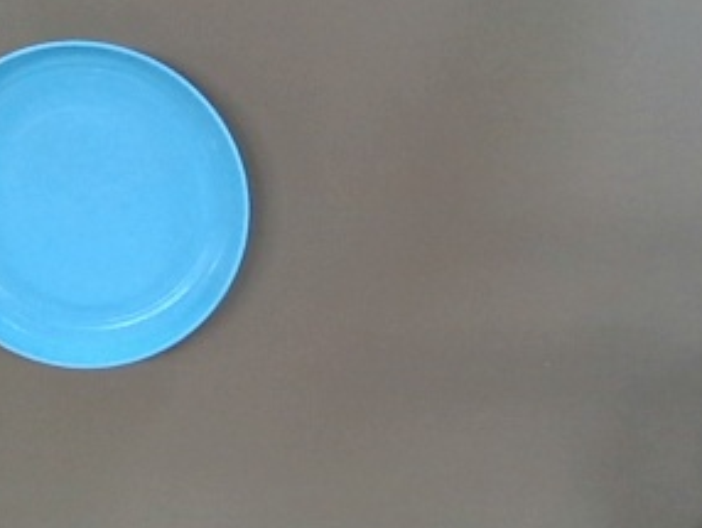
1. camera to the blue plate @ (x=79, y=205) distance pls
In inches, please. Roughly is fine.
approximately 22 inches
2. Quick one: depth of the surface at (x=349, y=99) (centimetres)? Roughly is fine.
approximately 57 centimetres
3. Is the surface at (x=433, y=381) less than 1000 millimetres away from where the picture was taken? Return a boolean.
true
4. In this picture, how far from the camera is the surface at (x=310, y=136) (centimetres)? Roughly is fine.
approximately 58 centimetres
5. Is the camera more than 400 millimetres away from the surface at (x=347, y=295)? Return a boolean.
true
